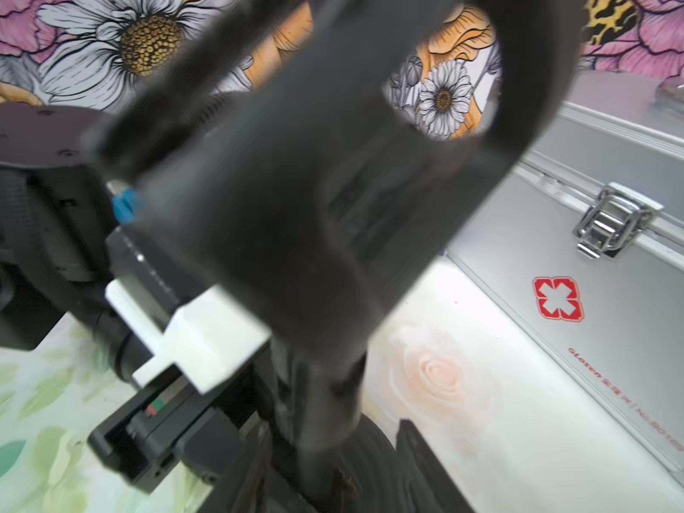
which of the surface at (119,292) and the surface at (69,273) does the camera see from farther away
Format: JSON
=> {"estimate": "surface at (69,273)"}
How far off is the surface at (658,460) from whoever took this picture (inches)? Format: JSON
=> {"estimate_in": 7.6}
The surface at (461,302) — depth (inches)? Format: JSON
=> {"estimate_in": 11.2}
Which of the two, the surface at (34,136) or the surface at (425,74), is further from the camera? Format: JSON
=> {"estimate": "surface at (425,74)"}
